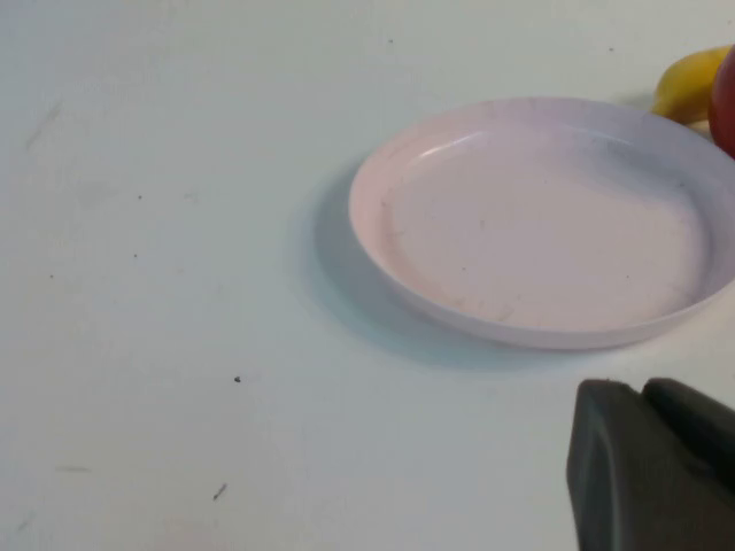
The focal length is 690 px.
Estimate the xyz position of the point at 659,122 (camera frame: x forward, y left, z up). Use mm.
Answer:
(361, -153, 84)

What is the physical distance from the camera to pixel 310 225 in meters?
0.347

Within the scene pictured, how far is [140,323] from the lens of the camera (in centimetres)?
30.5

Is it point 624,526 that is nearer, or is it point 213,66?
point 624,526

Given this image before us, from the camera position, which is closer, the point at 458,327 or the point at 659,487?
the point at 659,487

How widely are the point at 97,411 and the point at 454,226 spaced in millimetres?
179

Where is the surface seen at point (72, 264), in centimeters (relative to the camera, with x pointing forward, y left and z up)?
(33.9, 14.1, 1.0)

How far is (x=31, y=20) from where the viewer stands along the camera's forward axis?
0.582 meters

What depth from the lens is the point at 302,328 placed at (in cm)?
29.5

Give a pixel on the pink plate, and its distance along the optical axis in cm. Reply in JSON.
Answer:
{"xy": [541, 224], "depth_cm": 33.1}

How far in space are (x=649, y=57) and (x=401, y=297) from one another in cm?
27.4

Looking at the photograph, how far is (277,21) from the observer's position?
54.2 cm

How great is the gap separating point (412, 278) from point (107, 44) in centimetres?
35.9

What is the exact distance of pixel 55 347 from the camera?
29.8cm

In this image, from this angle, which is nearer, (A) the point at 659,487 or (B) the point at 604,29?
(A) the point at 659,487

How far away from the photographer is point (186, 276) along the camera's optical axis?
32.5 cm

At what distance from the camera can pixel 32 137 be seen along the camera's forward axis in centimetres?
43.4

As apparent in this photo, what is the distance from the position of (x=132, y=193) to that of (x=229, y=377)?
152 millimetres
